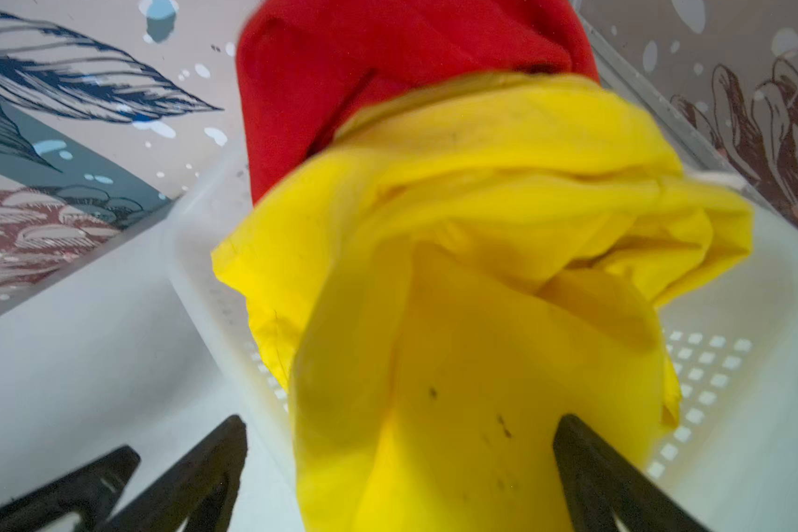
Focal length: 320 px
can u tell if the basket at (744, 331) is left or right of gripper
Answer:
right
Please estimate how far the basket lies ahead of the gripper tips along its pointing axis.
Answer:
about 5.9 centimeters
